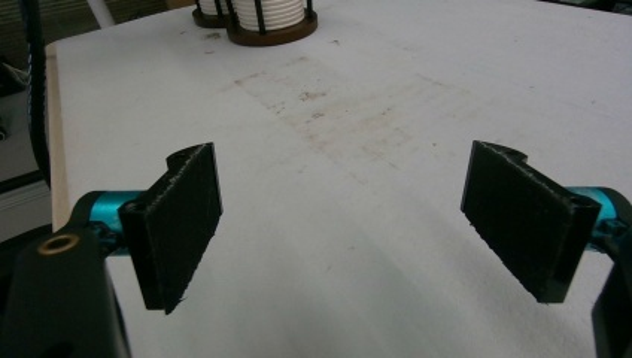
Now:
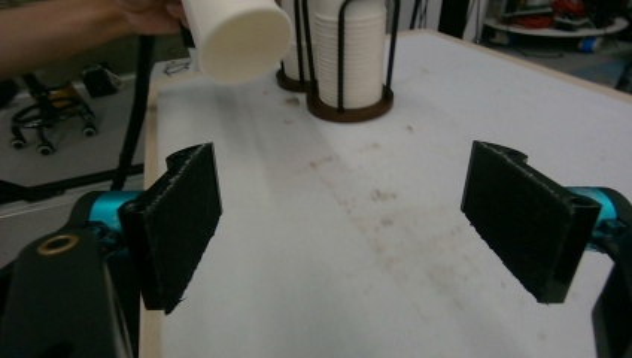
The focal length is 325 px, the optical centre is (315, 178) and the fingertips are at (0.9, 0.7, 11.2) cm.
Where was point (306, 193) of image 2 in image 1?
[232, 105]
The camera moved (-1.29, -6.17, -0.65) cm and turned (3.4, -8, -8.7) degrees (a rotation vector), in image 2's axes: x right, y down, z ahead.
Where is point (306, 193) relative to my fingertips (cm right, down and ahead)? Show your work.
In image 1: (232, 105)
Lens distortion: small
Corrected for the turn = (232, 105) rotated by (-3.4, 8, 8.7) degrees = (290, 119)
Parallax in y = 119 - 193 = -74 px
Pixels from centre = 119 - 178 = -59 px
Depth = (focal length * move down - pixels from centre * move ahead) / parallax = (325 * (-6.17) - (-59) * (-0.65)) / (-74) = (-2005.25 - 38.35) / (-74) = -2043.6 / (-74) = 27.6 cm
Right of the camera = (x - centre x) * depth / focal length = (306 - 315) * 27.6 / 325 = -0.8 cm
Down from the camera = (y - centre y) * depth / focal length = (193 - 178) * 27.6 / 325 = 1.3 cm
From the fingertips = (right, down, depth) - fingertips = (-0.8, 1.3, 27.6) - (0.9, 0.7, 11.2) = (-1.7, 0.6, 16.4) cm
If I closed now, would that point be between the fingertips? no
